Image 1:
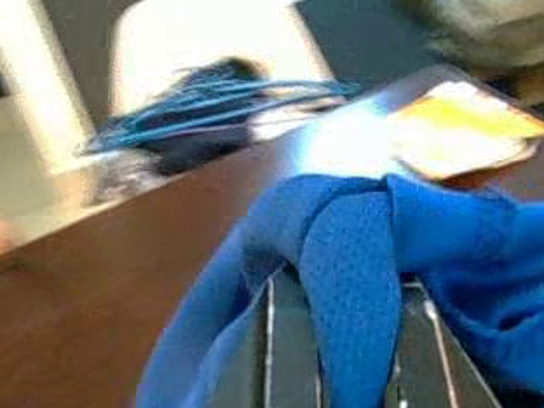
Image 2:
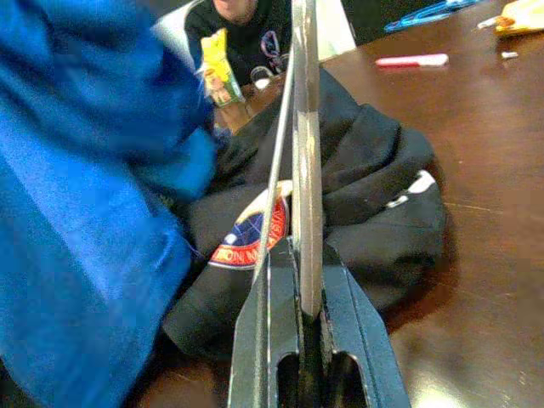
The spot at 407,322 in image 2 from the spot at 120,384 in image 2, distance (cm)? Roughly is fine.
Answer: ~16 centimetres
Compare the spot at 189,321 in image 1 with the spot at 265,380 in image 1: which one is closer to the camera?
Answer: The spot at 265,380 in image 1
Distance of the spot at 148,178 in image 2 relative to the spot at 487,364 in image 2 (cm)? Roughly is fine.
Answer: ~21 centimetres
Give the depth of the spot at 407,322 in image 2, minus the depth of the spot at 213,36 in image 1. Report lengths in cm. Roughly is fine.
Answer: -85 centimetres
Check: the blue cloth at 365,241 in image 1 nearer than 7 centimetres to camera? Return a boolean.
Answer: False
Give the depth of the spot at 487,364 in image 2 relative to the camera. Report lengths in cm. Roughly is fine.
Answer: ~14 centimetres
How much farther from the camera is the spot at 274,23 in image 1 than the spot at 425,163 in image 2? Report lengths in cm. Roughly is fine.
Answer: 80 centimetres
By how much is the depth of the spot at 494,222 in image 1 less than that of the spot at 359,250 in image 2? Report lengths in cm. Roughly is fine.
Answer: 7 centimetres
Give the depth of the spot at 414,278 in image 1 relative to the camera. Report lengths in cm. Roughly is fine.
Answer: ~10 centimetres
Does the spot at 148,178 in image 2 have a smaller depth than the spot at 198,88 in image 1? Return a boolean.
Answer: True
